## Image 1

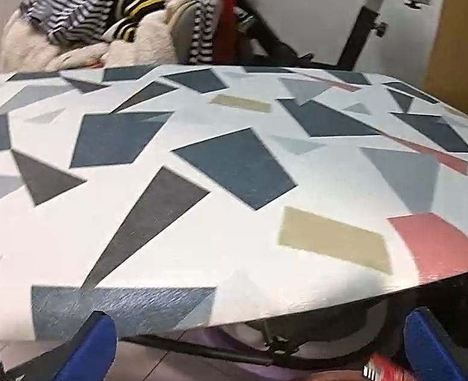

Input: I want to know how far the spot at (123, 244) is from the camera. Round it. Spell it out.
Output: twenty-five centimetres
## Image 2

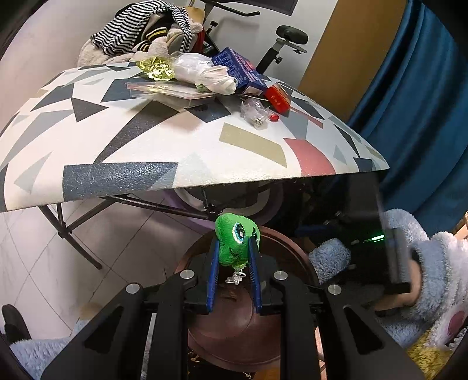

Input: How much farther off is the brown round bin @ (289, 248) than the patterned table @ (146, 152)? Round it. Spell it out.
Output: sixteen centimetres
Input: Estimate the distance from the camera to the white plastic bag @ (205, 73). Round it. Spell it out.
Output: twenty-one centimetres
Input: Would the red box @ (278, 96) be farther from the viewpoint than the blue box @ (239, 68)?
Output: yes
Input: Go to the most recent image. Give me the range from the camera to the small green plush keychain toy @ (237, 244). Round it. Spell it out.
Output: twelve centimetres
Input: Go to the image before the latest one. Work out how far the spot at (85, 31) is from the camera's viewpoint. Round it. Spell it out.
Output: eighty-nine centimetres
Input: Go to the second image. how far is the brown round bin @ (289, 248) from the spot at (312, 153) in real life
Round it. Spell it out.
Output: eighteen centimetres
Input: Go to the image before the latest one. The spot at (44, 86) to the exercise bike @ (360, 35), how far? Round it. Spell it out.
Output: ninety-seven centimetres
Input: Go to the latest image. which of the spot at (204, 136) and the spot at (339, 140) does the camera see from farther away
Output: the spot at (339, 140)
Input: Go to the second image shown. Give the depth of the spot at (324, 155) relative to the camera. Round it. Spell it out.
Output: twenty-seven centimetres
